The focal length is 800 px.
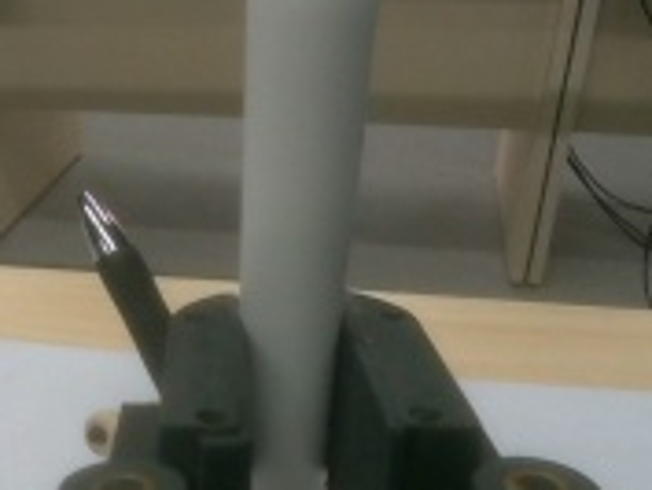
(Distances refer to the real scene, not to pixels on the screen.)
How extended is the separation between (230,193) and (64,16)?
2.262 ft

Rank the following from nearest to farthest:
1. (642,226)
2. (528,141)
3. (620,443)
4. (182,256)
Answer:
1. (620,443)
2. (528,141)
3. (182,256)
4. (642,226)

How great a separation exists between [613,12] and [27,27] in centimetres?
106.4

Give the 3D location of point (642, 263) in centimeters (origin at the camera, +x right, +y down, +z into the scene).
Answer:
(67.2, 4.4, 183.4)

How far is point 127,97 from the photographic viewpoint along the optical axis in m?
1.603

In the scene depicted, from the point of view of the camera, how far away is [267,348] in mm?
90

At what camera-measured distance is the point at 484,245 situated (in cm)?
190.2

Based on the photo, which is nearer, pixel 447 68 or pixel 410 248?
pixel 447 68

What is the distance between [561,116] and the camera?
5.082 ft

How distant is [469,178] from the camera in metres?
2.210

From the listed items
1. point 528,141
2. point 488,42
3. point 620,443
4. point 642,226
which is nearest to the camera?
point 620,443

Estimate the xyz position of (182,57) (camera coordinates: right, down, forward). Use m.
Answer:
(-0.281, -0.361, 1.555)

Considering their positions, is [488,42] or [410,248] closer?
[488,42]

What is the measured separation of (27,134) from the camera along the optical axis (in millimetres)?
1904

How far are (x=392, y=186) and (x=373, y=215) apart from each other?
0.611 feet

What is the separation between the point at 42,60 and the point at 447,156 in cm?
118.5

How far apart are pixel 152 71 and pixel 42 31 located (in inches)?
9.04

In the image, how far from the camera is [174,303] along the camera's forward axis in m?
0.409

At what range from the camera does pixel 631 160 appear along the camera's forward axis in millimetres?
2250

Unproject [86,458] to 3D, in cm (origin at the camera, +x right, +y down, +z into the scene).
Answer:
(-9.0, 8.0, 28.7)

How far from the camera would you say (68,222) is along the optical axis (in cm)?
192.0

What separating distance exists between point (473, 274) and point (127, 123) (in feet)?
4.164

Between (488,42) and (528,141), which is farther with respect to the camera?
(528,141)
